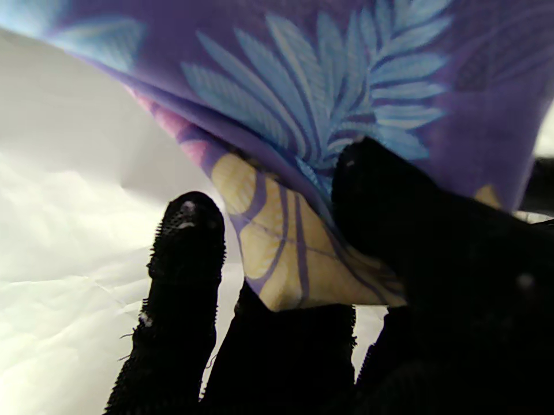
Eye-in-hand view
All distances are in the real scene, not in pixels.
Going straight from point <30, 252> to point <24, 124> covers 21.5 centimetres.
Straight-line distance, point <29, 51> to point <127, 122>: 16.3 centimetres.
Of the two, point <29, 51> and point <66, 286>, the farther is point <66, 286>.
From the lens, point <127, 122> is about 59.9 centimetres away.
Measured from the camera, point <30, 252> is 55.9 centimetres away.
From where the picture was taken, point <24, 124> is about 50.0 centimetres away.
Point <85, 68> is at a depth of 54.4 centimetres.
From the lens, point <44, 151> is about 51.9 centimetres away.
